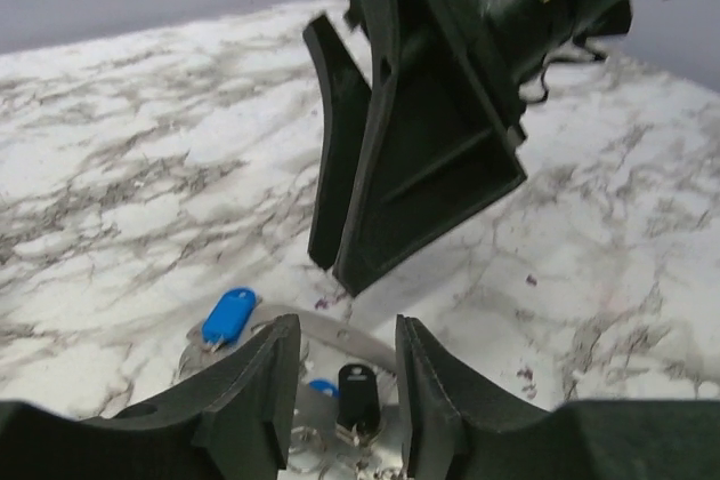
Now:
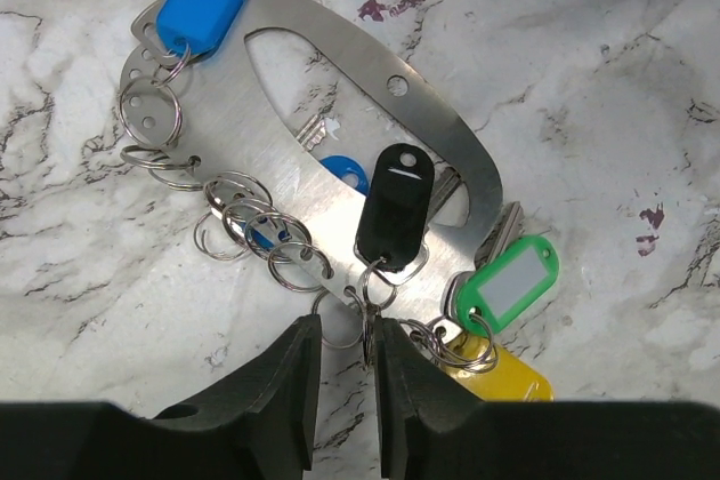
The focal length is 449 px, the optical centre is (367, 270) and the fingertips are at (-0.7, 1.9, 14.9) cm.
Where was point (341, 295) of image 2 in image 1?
[335, 461]
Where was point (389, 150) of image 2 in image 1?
[344, 368]
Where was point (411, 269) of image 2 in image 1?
[378, 432]
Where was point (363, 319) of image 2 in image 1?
[356, 473]
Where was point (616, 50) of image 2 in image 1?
[462, 296]
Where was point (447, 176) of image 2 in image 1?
[388, 376]
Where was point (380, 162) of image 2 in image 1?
[340, 376]
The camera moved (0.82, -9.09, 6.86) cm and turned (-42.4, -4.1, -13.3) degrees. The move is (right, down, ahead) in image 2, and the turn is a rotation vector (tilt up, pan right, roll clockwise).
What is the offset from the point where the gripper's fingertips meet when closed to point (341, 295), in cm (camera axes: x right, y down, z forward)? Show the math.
Same point in image 1: (335, 461)
Lens distortion: small
With the camera's turn undone = (335, 461) rotated by (42.4, 4.1, 13.3) degrees = (366, 107)
Shift in y = 107 - 295 = -188 px
Pixels from centre = 107 - 270 = -163 px
Depth = (focal length × move down - pixels from centre × move ahead) / shift = (449 × (-9.09) - (-163) × 6.86) / (-188) = (-4081.41 - (-1118.18)) / (-188) = -2963.23 / (-188) = 15.8 cm
Right of the camera = (x - centre x) × depth / focal length = (341 - 367) × 15.8 / 449 = -0.9 cm
Down from the camera = (y - centre y) × depth / focal length = (295 - 270) × 15.8 / 449 = 0.9 cm
Offset = (right, down, depth) - fingertips = (-0.9, 0.9, 15.8) - (-0.7, 1.9, 14.9) = (-0.2, -1.0, 0.9) cm
Would closing now pinch that exact spot? maybe
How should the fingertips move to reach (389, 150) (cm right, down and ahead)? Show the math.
Same point in image 1: (344, 368)
Lens distortion: small
With the camera's turn undone = (344, 368) rotated by (42.4, 4.1, 13.3) degrees = (396, 8)
Shift in y = 8 - 150 = -142 px
Pixels from centre = 8 - 270 = -262 px
Depth = (focal length × move down - pixels from centre × move ahead) / shift = (449 × (-9.09) - (-262) × 6.86) / (-142) = (-4081.41 - (-1797.32)) / (-142) = -2284.09 / (-142) = 16.1 cm
Right of the camera = (x - centre x) × depth / focal length = (389 - 367) × 16.1 / 449 = 0.8 cm
Down from the camera = (y - centre y) × depth / focal length = (150 - 270) × 16.1 / 449 = -4.3 cm
Offset = (right, down, depth) - fingertips = (0.8, -4.3, 16.1) - (-0.7, 1.9, 14.9) = (1.5, -6.2, 1.2) cm
Would closing now pinch that exact spot? no
